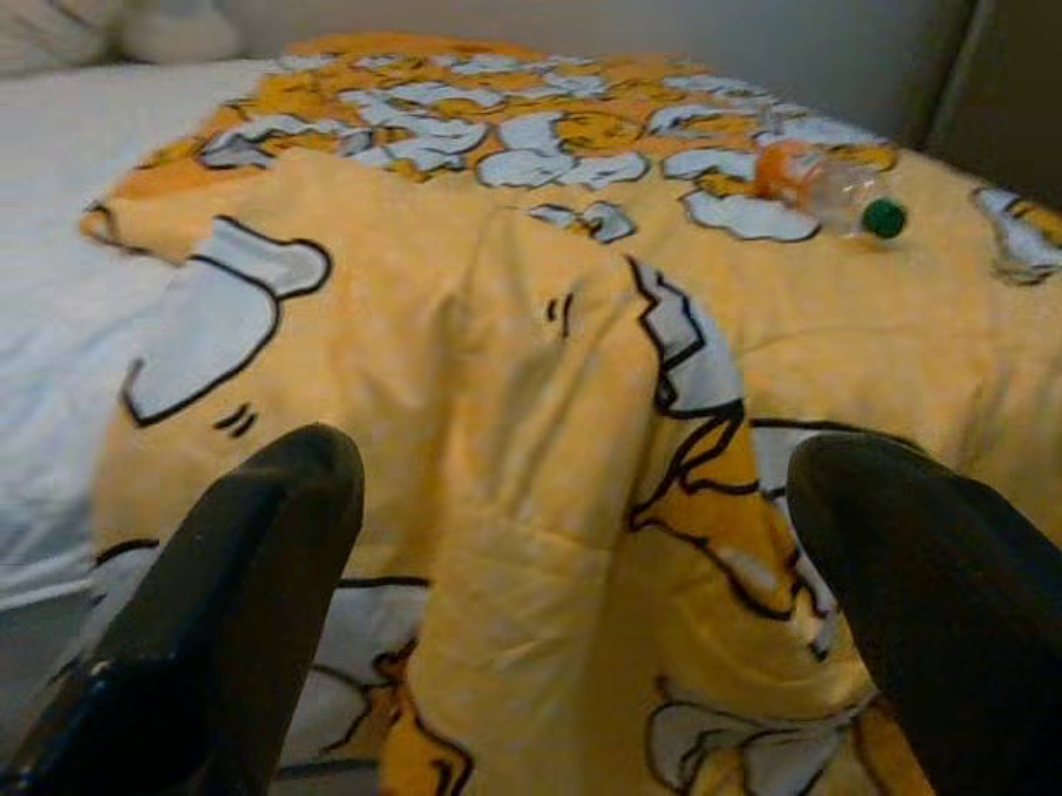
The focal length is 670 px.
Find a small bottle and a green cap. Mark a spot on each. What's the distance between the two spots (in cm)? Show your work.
Small bottle: at (847, 194), depth ≈ 50.0 cm
Green cap: at (883, 216), depth ≈ 46.9 cm
Gap in the image plane ≈ 2.7 cm
Depth gap = 50.0 − 46.9 = 3.1 cm
Total distance = √(gap in the image plane² + depth gap²) = √(2.7² + 3.1²) = 4.1 cm
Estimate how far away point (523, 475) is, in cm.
32.9
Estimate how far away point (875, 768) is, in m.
0.50
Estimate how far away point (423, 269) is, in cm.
36.2
